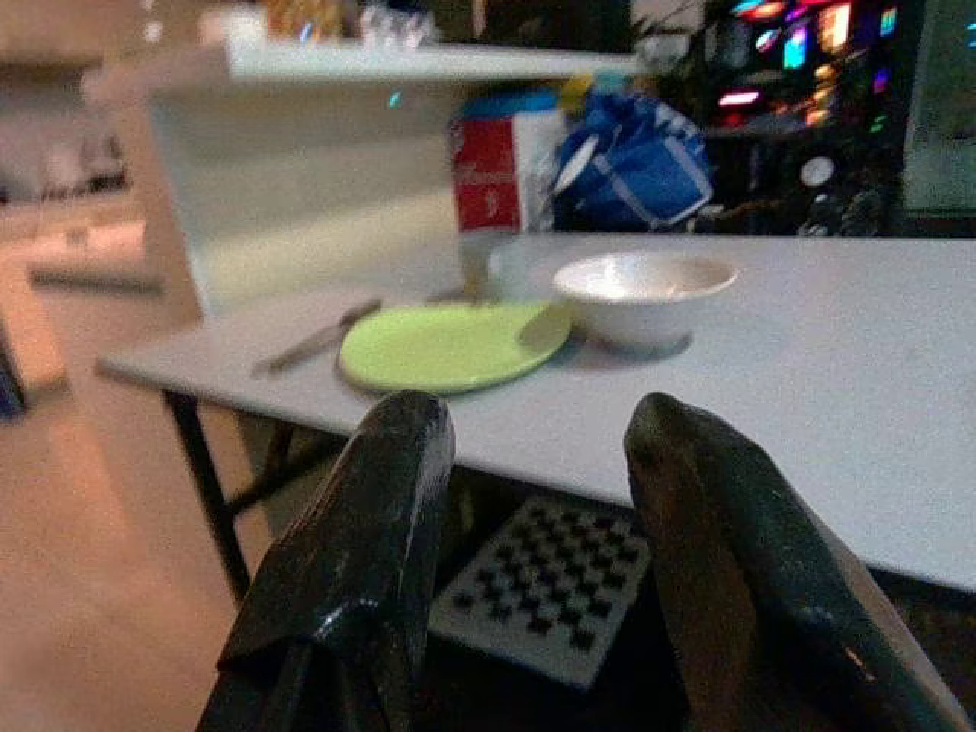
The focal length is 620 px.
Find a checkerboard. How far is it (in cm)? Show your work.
Location: (552, 592)
Edges: (476, 553), (631, 610)
Size in pixels = sqrt((631 - 476)^2 + (610 - 553)^2) = 165 px
Real size: about 24.2 cm
Depth = focal length * real size / size in pixels = 620 * 24.2 / 165 = 90.9 cm
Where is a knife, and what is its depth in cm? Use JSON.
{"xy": [316, 337], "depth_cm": 64.8}
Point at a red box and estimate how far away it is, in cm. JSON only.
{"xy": [485, 174], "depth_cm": 113.1}
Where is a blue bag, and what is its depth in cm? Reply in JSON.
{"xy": [633, 160], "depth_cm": 106.9}
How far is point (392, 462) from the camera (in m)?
0.07
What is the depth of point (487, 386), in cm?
50.3
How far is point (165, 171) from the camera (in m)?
0.75
